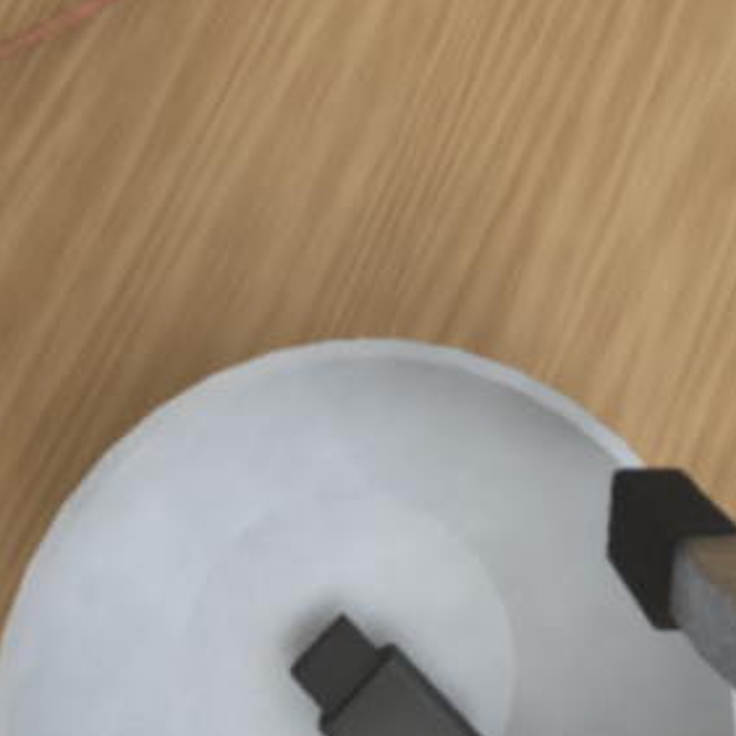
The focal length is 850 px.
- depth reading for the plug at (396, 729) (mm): 174
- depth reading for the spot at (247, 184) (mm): 185
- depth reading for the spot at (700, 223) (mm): 202
